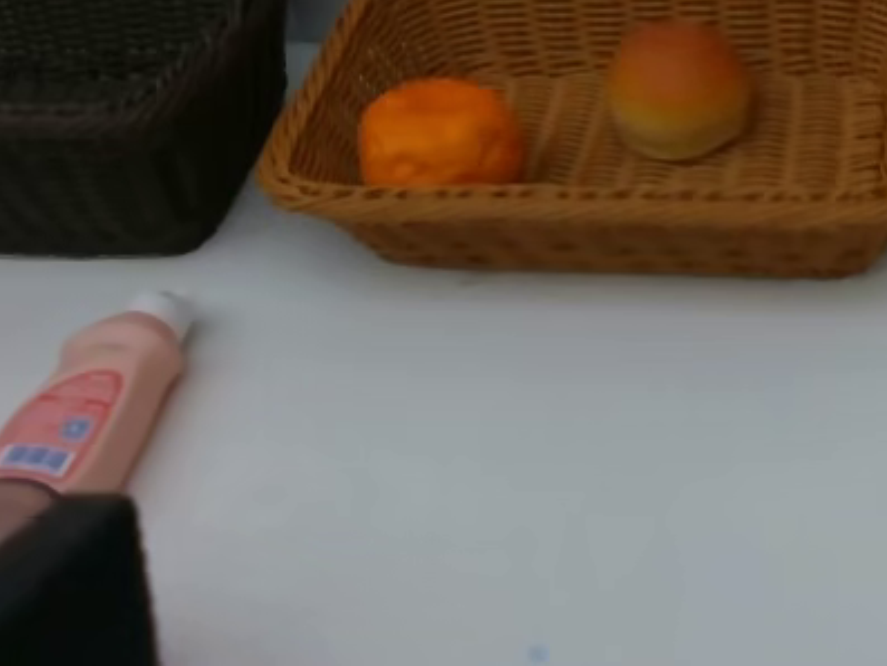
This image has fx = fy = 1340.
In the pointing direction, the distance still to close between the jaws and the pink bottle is 33.9 cm.
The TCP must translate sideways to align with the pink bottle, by 20.6 cm left.
